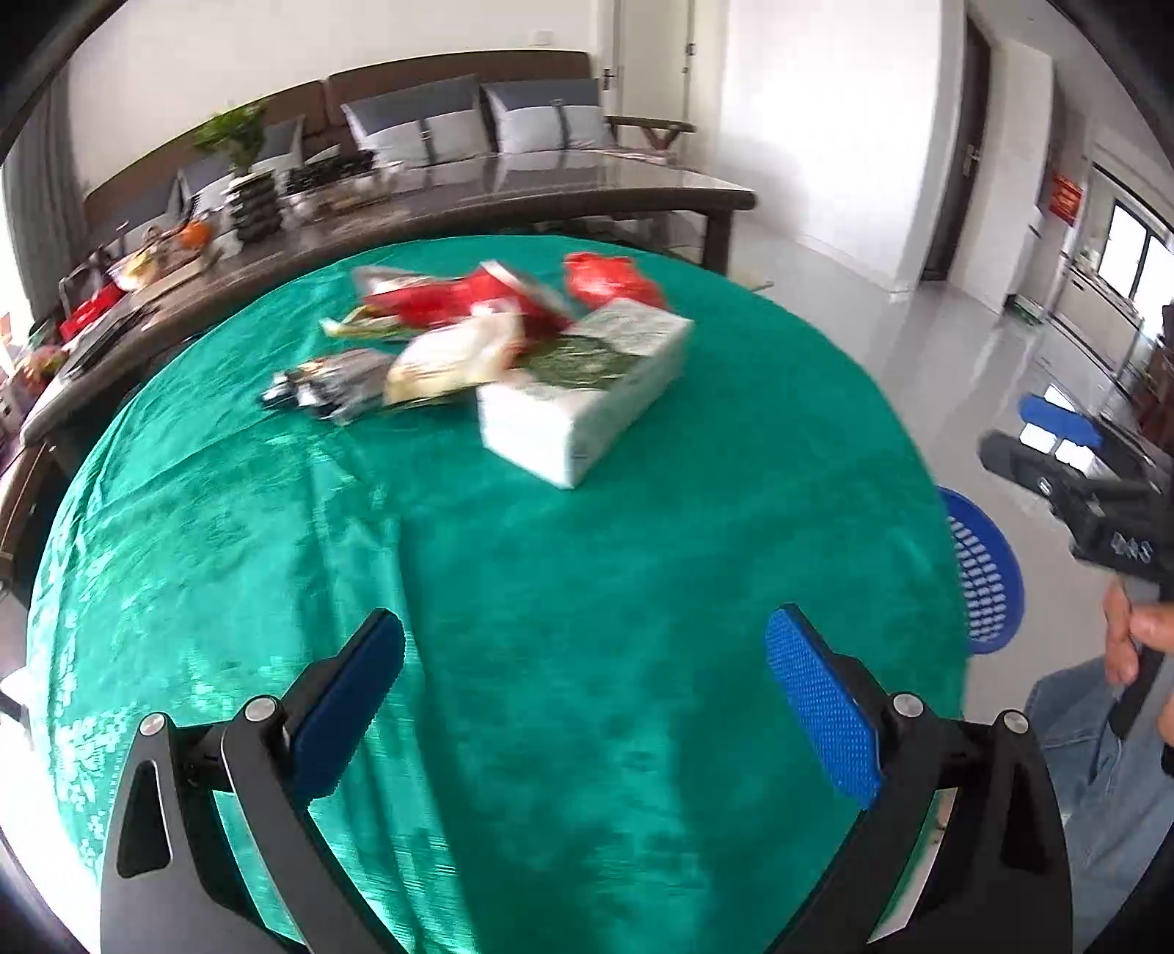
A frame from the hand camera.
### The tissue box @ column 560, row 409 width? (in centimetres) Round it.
6 cm

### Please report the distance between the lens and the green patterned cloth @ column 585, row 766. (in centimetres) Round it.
12 cm

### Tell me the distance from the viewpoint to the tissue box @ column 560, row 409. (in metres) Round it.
0.18 m

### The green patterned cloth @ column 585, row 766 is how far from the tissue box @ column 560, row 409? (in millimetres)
131 mm

